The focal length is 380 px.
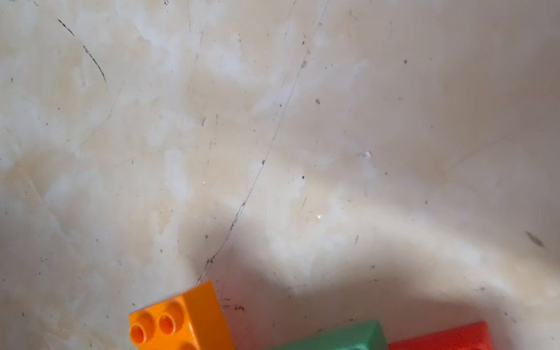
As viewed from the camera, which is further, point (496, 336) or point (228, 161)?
point (228, 161)

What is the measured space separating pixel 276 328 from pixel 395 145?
9.3 centimetres

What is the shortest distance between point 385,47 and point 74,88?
17.2 centimetres

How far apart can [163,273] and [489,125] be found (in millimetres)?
163

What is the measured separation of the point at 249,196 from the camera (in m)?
0.176

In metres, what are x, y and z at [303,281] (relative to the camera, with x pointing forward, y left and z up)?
(0.167, -0.011, -0.044)

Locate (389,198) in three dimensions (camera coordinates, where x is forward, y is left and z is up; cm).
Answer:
(15.0, -4.4, -0.9)

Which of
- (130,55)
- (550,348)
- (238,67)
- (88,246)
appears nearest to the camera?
(550,348)

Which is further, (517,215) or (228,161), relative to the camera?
(228,161)

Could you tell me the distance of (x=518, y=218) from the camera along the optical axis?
132mm

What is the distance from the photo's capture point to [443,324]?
5.65 inches

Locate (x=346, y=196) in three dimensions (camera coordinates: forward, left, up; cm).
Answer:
(15.7, -2.8, -0.9)

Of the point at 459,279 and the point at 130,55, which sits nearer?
the point at 459,279

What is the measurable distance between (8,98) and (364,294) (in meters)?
0.239

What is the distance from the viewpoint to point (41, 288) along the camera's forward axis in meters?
0.243

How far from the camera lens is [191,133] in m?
0.189

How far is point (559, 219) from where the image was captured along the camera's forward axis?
12.7cm

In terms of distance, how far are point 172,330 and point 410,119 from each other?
0.118m

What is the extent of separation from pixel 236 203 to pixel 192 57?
0.068m

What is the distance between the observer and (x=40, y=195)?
0.782ft

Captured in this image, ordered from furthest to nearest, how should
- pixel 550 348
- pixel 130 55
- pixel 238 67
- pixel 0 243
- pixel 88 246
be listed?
pixel 0 243 > pixel 88 246 > pixel 130 55 > pixel 238 67 > pixel 550 348

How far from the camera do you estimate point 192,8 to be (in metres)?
0.185

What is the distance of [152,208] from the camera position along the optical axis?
0.201 m
